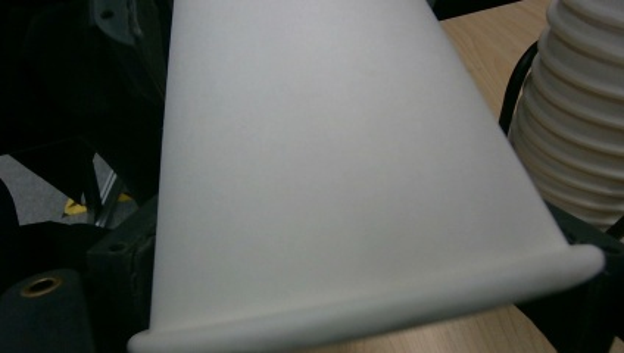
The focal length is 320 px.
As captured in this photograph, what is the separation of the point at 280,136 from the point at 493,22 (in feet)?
1.682

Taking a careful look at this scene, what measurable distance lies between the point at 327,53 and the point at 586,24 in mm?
119

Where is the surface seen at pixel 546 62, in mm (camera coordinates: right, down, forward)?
(108, -53, 145)

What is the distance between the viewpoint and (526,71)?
6.59 inches

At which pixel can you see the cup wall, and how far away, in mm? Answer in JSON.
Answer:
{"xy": [324, 183], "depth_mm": 61}

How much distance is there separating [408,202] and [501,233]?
0.059ft

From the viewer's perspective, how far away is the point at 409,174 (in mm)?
63

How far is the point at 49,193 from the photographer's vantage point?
1.324 meters

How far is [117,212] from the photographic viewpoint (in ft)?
3.860

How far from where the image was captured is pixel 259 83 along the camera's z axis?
6.9 cm

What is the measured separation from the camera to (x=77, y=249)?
0.292 meters

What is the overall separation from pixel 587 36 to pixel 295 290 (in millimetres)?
150

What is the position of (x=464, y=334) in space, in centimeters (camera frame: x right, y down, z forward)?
(9.6, 9.9, 19.8)

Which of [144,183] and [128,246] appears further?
[144,183]

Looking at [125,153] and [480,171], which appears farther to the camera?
[125,153]

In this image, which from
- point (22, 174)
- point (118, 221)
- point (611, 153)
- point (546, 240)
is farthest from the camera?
point (22, 174)

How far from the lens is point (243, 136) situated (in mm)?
65

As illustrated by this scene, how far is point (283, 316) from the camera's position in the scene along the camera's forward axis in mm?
52
